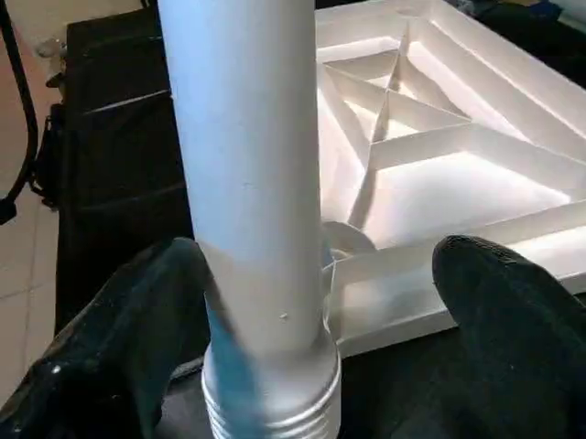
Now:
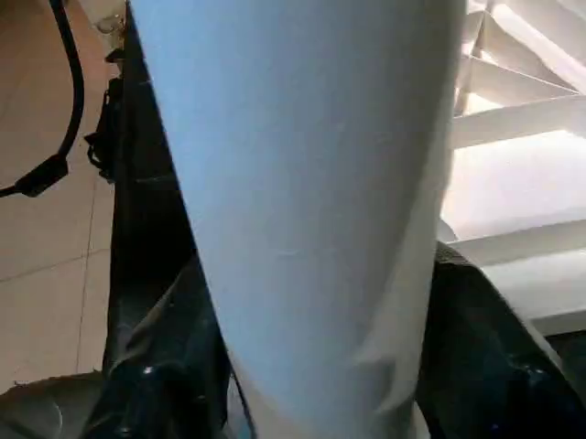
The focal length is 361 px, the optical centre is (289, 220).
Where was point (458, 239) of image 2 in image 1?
[376, 250]
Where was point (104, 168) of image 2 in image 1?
[47, 196]
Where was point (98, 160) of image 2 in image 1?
[40, 188]
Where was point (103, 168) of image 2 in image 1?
[46, 196]
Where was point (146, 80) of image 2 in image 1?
[90, 110]
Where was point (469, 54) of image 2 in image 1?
[386, 87]
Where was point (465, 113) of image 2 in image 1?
[386, 138]
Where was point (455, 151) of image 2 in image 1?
[378, 171]
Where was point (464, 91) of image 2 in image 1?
[384, 118]
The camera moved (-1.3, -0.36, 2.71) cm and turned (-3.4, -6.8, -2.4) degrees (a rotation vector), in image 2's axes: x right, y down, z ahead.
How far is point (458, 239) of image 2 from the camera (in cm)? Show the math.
In image 1: (376, 250)
Lens distortion: small
Corrected for the turn = (376, 250) rotated by (3.4, 6.8, 2.4) degrees = (422, 234)
Shift in x = 422 - 458 = -36 px
Pixels from centre = 422 - 289 = 133 px
Depth = (focal length * move right - pixels from centre * move ahead) / shift = (361 * (-1.3) - 133 * 2.71) / (-36) = (-469.3 - 360.43) / (-36) = -829.73 / (-36) = 23.0 cm
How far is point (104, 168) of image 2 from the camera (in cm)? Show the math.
In image 1: (47, 196)
Lens distortion: small
Corrected for the turn = (47, 196) rotated by (3.4, 6.8, 2.4) degrees = (105, 168)
Shift in x = 105 - 104 = 1 px, too small to triangulate
Depth by eye: about 131.6 cm
